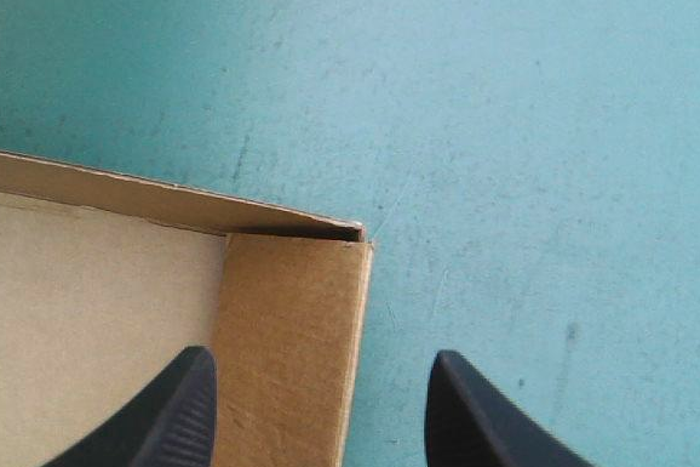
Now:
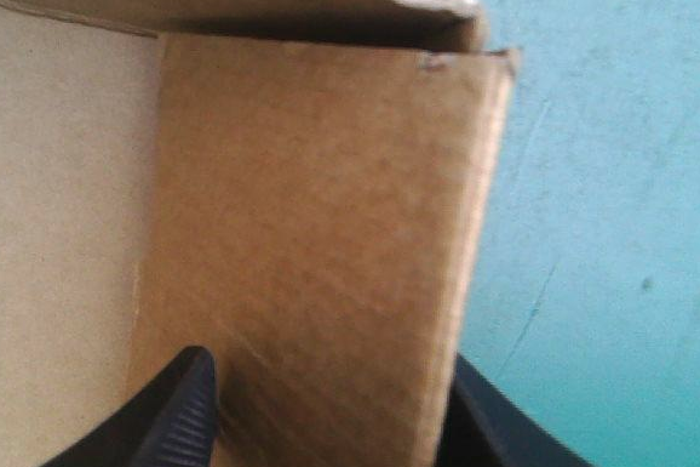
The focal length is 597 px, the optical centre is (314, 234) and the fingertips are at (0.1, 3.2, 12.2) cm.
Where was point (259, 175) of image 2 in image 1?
[278, 295]
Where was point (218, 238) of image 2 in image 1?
[256, 330]
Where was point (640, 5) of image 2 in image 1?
[493, 218]
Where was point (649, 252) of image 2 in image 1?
[520, 362]
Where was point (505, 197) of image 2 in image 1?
[427, 326]
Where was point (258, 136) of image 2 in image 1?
[278, 278]
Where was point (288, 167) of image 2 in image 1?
[293, 289]
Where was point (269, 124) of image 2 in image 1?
[284, 271]
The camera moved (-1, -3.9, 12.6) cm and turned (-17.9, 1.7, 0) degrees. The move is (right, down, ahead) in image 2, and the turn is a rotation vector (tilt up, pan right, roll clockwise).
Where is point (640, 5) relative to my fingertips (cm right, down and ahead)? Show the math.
Same point in image 1: (493, 218)
Lens distortion: small
Without the rotation = (493, 218) rotated by (17.9, -1.7, 0) degrees = (484, 24)
Parallax in x = 484 - 640 = -156 px
Pixels from centre = 484 - 314 = 170 px
Depth = (focal length * move right - pixels from centre * move ahead) / parallax = (597 * (-1) - 170 * 12.6) / (-156) = (-597 - 2142) / (-156) = -2739 / (-156) = 17.6 cm
Right of the camera = (x - centre x) * depth / focal length = (640 - 314) * 17.6 / 597 = 9.6 cm
Down from the camera = (y - centre y) * depth / focal length = (5 - 234) * 17.6 / 597 = -6.8 cm
Offset = (right, down, depth) - fingertips = (9.6, -6.8, 17.6) - (0.1, 3.2, 12.2) = (9.5, -10.0, 5.4) cm
Would closing now pinch that exact spot? no
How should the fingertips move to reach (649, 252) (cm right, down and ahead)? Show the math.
Same point in image 1: (520, 362)
Lens distortion: small
Without the rotation = (520, 362) rotated by (17.9, -1.7, 0) degrees = (497, 173)
Parallax in x = 497 - 649 = -152 px
Pixels from centre = 497 - 314 = 183 px
Depth = (focal length * move right - pixels from centre * move ahead) / parallax = (597 * (-1) - 183 * 12.6) / (-152) = (-597 - 2305.8) / (-152) = -2902.8 / (-152) = 19.1 cm
Right of the camera = (x - centre x) * depth / focal length = (649 - 314) * 19.1 / 597 = 10.7 cm
Down from the camera = (y - centre y) * depth / focal length = (252 - 234) * 19.1 / 597 = 0.6 cm
Offset = (right, down, depth) - fingertips = (10.7, 0.6, 19.1) - (0.1, 3.2, 12.2) = (10.6, -2.6, 6.9) cm
Would closing now pinch that exact spot? no
